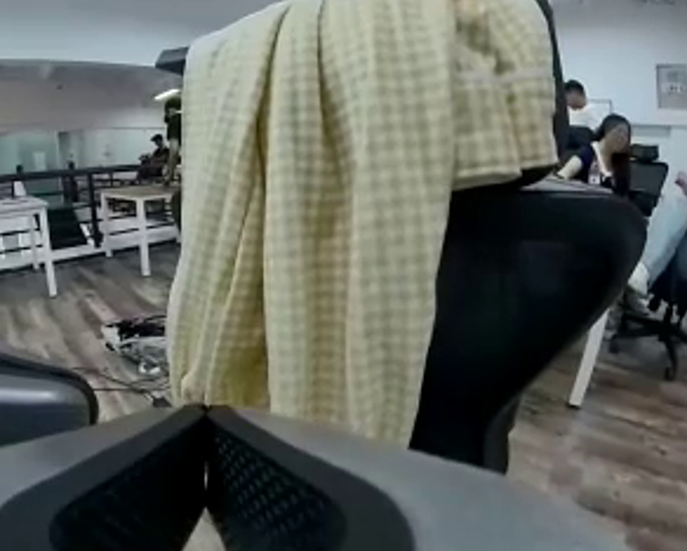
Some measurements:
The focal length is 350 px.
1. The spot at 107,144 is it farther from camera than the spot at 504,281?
Yes.
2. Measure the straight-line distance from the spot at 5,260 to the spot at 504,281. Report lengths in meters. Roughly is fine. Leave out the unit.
3.9
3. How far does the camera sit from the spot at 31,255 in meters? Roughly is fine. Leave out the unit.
2.5
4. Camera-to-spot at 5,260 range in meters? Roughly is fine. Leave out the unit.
2.4
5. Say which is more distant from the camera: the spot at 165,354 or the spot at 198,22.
spot at 198,22
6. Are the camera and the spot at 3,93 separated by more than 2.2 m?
Yes.
